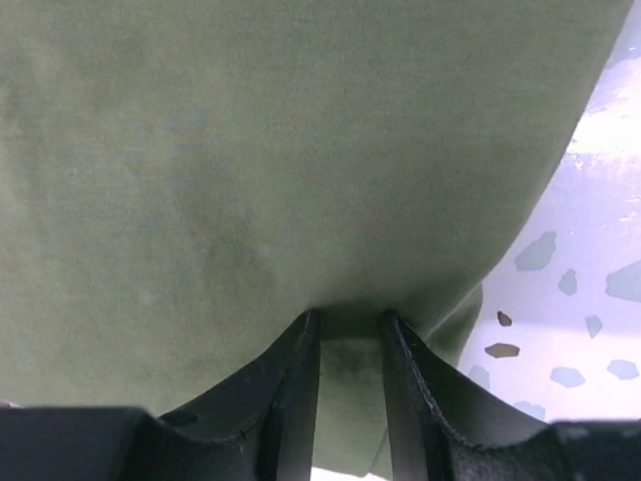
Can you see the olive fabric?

yes

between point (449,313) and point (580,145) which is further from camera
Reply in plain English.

Point (449,313) is more distant.

